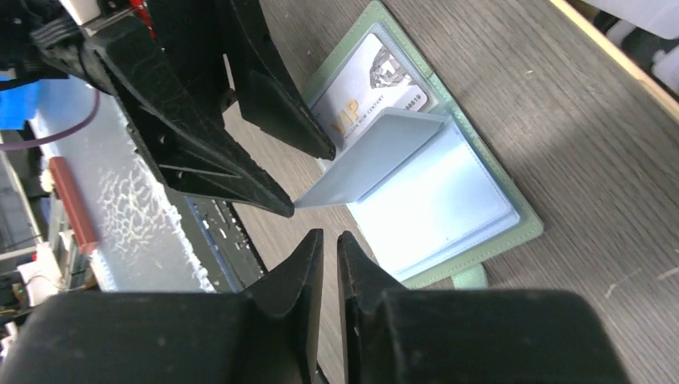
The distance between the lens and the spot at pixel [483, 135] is 18.4 centimeters.
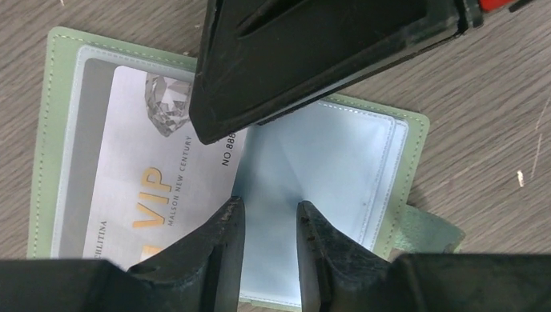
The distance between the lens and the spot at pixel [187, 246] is 9.1 centimeters.
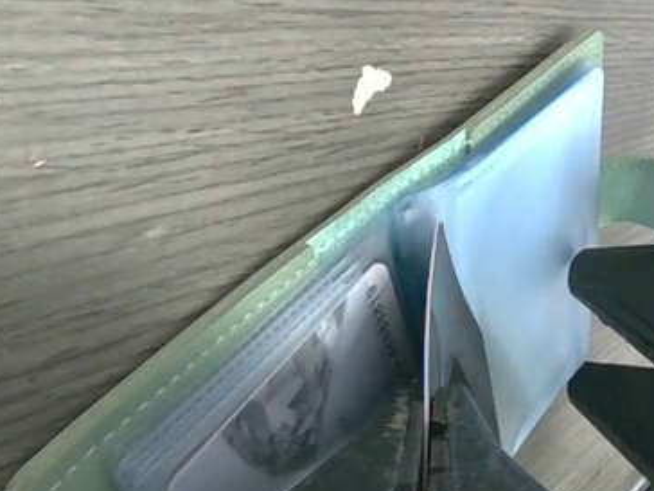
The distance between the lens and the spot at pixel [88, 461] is 10.6 centimeters.
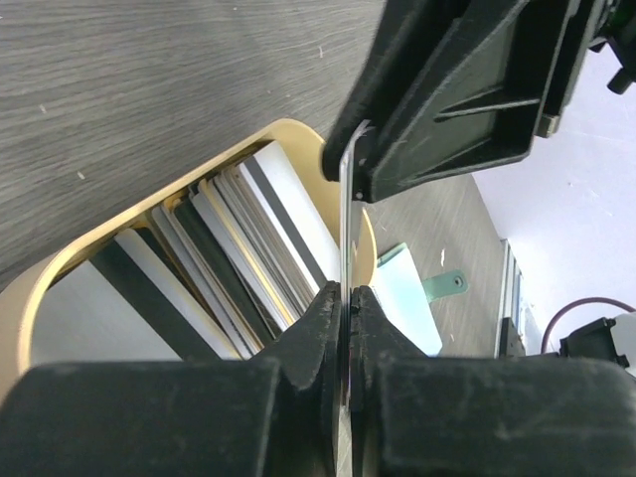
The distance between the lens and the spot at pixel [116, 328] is 15.2 centimeters.
